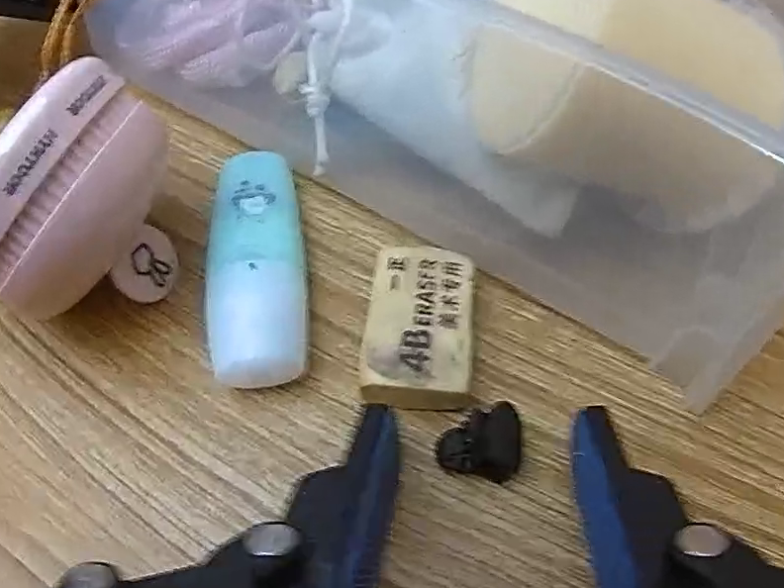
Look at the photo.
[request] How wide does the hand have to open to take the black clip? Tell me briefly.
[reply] In reality, the black clip is 1.9 centimetres wide.
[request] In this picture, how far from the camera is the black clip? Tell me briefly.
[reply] The black clip is at a depth of 12.2 centimetres.
